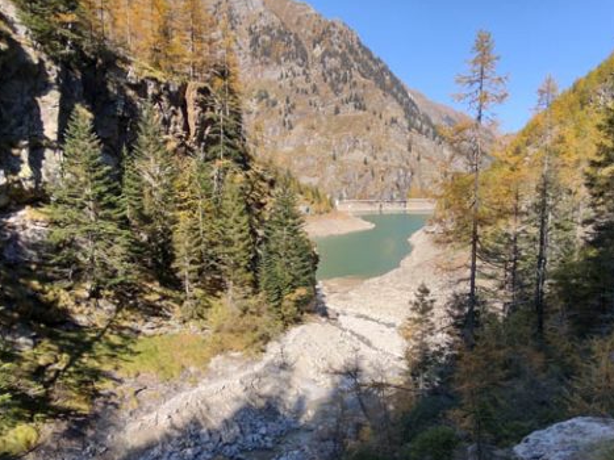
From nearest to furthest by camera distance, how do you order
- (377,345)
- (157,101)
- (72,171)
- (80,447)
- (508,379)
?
(508,379) < (80,447) < (72,171) < (377,345) < (157,101)

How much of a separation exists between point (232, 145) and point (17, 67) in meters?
19.1

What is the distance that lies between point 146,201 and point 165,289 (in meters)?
6.63

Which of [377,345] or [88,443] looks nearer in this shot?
[88,443]

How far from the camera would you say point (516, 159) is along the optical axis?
17.5 m

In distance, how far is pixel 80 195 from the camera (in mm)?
27032

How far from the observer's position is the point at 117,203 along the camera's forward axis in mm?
30887

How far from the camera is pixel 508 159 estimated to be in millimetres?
16603

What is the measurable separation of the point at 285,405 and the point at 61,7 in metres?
32.6

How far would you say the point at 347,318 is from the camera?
135ft

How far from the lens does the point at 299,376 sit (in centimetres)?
2762

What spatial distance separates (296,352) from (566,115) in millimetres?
55269

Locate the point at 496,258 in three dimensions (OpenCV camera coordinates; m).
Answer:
(9.66, 1.48, 20.53)

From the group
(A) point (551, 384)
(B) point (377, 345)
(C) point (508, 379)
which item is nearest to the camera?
(A) point (551, 384)

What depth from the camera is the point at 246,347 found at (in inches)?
1142

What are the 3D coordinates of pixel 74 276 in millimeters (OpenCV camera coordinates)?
(-14561, 3134, 28414)

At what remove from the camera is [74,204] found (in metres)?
27.2

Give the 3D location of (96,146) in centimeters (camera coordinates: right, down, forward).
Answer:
(-1443, -563, 3180)

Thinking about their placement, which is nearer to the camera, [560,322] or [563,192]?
[560,322]

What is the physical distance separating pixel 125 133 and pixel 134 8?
61.4 ft

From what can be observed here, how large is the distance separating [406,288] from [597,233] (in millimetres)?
33785

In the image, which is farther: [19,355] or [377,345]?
[377,345]

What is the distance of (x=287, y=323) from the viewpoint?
3247cm
